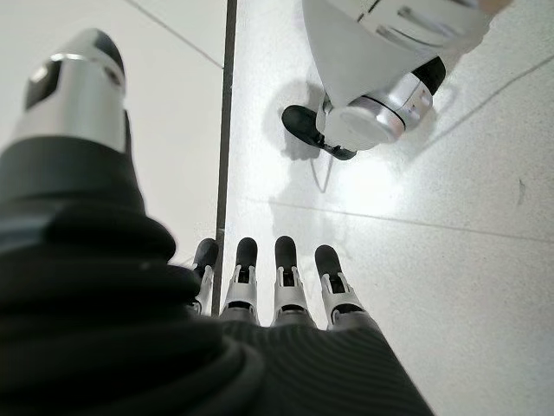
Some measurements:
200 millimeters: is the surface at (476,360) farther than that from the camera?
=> yes
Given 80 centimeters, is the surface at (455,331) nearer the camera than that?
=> yes
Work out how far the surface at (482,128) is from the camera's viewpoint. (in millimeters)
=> 534 millimeters
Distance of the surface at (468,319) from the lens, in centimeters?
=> 58.2 centimeters
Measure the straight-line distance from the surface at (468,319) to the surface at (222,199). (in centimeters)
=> 58.6 centimeters
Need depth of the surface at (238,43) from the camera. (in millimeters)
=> 629 millimeters
